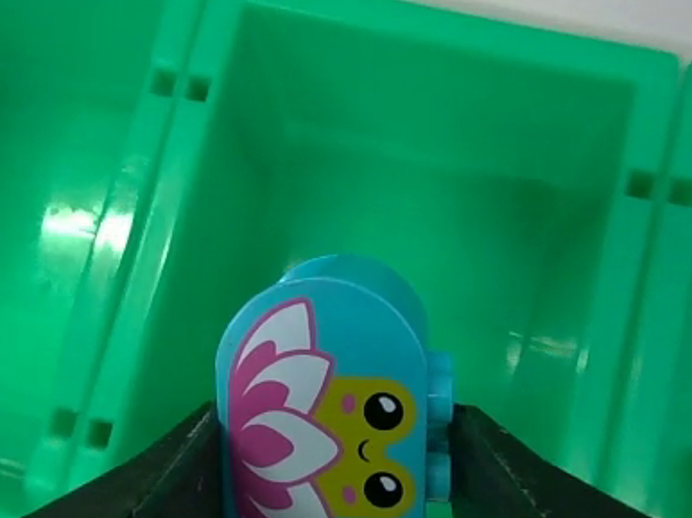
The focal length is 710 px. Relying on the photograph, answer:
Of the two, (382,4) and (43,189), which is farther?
(43,189)

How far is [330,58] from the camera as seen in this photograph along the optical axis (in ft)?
0.636

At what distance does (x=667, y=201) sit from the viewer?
16.6 centimetres

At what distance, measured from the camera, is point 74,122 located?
26.2cm

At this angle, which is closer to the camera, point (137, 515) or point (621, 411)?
point (137, 515)

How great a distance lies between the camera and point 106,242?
17.3cm

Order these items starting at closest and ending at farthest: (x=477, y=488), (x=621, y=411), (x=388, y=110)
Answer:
(x=477, y=488) < (x=621, y=411) < (x=388, y=110)

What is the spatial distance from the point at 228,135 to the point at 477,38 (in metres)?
0.068

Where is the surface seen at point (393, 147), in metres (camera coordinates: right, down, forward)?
(0.016, -0.036, 0.236)

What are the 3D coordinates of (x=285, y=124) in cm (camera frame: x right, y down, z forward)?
(-2.0, -4.4, 24.0)

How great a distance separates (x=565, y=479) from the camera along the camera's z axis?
0.318 feet

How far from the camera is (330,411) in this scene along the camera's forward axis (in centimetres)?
12.3

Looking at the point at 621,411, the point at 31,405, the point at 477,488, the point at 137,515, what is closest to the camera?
the point at 137,515

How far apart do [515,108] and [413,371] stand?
0.099 metres

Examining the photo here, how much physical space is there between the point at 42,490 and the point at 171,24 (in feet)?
0.391

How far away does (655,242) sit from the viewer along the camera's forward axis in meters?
0.164

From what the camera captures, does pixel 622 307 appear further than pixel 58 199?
No

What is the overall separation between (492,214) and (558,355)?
2.78 inches

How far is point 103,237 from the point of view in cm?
17.4

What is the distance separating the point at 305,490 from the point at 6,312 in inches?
6.68

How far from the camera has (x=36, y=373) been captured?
0.244m

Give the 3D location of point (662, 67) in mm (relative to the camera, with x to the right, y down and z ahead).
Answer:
(76, -46, 173)

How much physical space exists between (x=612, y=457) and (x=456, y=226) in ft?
0.346
